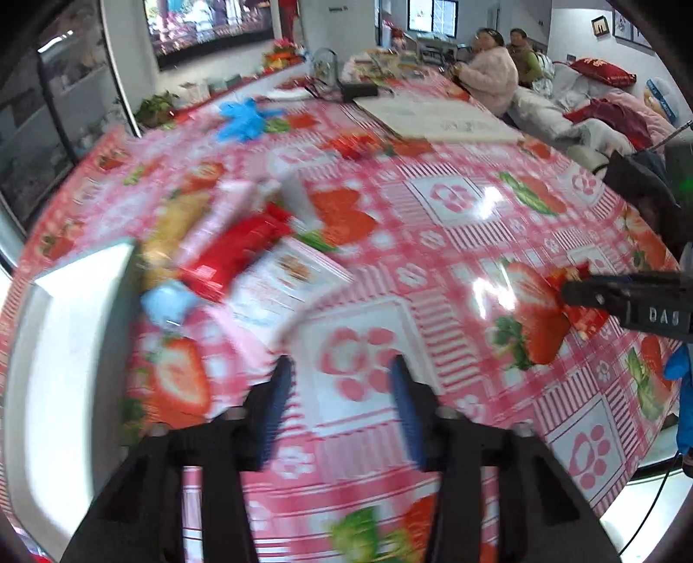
<question>am i right that point (261,135) is further from camera than point (359,457)</question>
<answer>yes</answer>
<question>am i right that point (305,502) is further from camera than point (392,266)</question>
<answer>no</answer>
<question>am i right that point (340,317) is further from camera than point (538,236)</question>
<answer>no</answer>
<question>In this image, is point (440,268) over 30 cm away from the camera?</question>
<answer>no</answer>
<question>Point (359,457) to point (538,236), how far? No need to be exact.</question>
<answer>23 cm</answer>
<question>how far is it point (261,135) to point (340,317)
No need to be exact.</question>
<answer>30 cm</answer>
